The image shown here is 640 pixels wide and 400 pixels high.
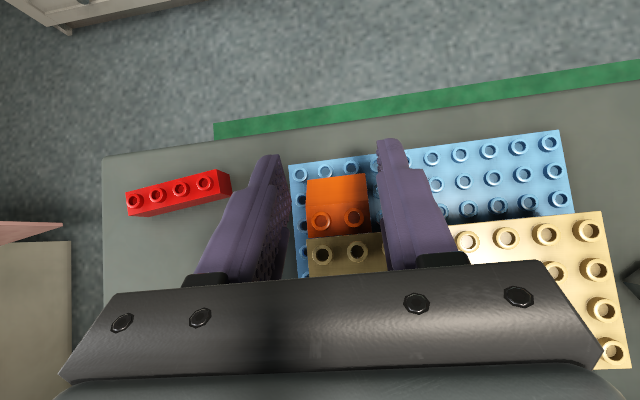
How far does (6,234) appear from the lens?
2.285ft

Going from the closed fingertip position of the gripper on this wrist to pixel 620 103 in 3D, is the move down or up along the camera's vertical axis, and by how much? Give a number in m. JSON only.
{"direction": "up", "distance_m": 0.043}

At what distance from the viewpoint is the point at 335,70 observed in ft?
3.32

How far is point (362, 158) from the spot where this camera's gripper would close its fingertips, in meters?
0.05

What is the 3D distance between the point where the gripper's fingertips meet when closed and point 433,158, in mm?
73

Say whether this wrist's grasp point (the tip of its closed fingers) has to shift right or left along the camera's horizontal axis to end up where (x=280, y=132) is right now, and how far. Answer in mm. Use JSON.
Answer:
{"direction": "left", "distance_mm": 32}

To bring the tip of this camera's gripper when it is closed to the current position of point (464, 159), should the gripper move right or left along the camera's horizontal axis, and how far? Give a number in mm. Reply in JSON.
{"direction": "right", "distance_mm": 78}

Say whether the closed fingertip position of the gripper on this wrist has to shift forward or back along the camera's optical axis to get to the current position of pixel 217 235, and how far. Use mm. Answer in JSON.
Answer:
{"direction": "back", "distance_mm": 50}

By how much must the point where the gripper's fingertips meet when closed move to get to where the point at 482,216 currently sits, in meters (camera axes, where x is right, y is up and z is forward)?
(0.088, -0.023, 0.030)

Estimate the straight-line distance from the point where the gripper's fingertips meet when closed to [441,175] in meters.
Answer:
0.08

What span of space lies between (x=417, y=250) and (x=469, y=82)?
1.02 m

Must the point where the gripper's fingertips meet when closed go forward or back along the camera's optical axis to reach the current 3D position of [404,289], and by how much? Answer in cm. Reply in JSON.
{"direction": "back", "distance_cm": 9.1}

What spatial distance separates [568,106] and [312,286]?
8.08 inches

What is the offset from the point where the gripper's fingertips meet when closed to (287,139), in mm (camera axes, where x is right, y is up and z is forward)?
(-27, 27, 59)

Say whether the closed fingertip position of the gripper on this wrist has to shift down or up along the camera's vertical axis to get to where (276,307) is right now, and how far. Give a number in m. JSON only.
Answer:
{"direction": "down", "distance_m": 0.035}

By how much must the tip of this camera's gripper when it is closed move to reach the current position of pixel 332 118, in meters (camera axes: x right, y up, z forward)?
(0.034, 0.242, 0.843)

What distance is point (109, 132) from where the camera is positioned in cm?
111.3

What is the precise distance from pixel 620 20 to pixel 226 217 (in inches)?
50.73

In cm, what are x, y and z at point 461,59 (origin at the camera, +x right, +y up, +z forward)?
(42.5, 42.2, 95.4)

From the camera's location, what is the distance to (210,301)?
6.8 cm
